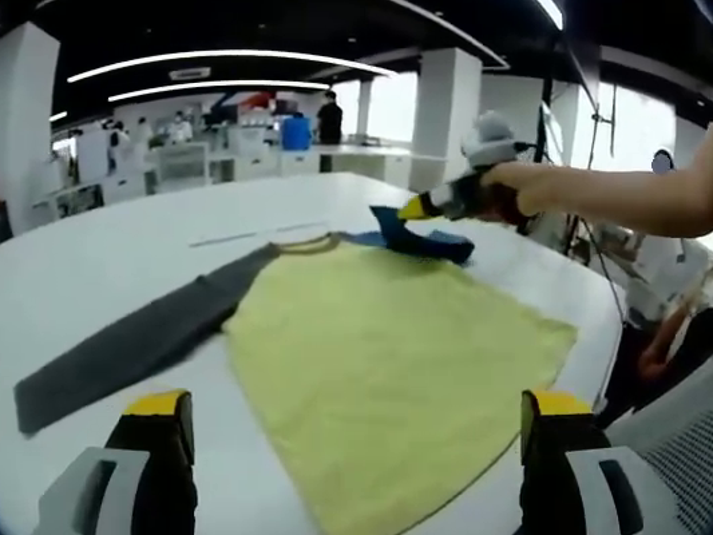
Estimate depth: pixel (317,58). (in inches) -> Roughly 173.4 in.
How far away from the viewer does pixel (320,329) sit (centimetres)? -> I'd say 28.7 cm.
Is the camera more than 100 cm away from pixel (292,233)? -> no
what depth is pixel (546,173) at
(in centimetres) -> Pixel (546,173) sits about 25.1 cm away.
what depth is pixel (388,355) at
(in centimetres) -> Looks like 26.2 cm.
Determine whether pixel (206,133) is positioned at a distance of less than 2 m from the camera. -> no
